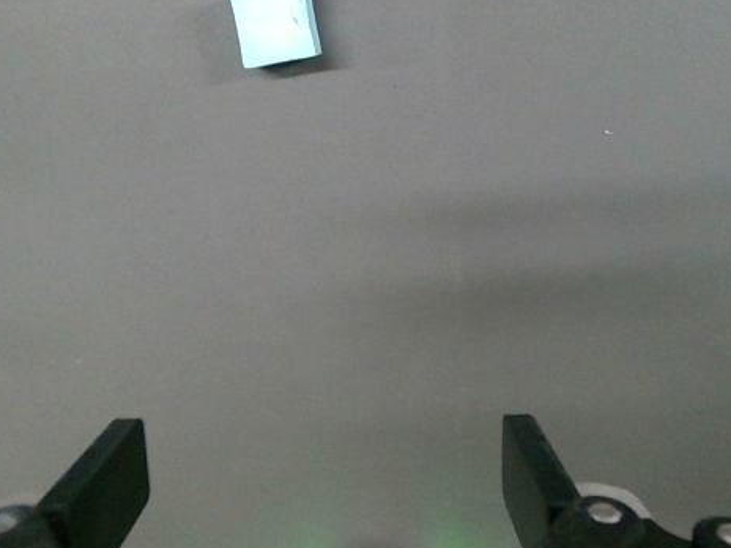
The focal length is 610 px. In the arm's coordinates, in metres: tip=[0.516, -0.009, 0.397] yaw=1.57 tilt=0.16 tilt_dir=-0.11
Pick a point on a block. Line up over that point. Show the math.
Block: pixel (274, 13)
Spot straight below the gripper: (361, 184)
Error right in the picture ≈ -0.062 m
Error up in the picture ≈ 0.145 m
Picture right, in the arm's axes = (cos(yaw), sin(yaw)) = (cos(1.57), sin(1.57)) = (0.001, 1.000)
Picture up, in the arm's axes = (-sin(yaw), cos(yaw)) = (-1.000, 0.001)
Move = error right × picture right + error up × picture up = -0.062 × (0.001, 1.000) + 0.145 × (-1.000, 0.001) = (-0.145, -0.062) m
Goal = tip + move = (0.516, -0.009) + (-0.145, -0.062) = (0.371, -0.071) m
Distance to move = √((-0.145)² + (-0.062)²) = 0.158 m
Lined up before the move (within 0.02 m)? 0.158 ≥ 0.02, so no
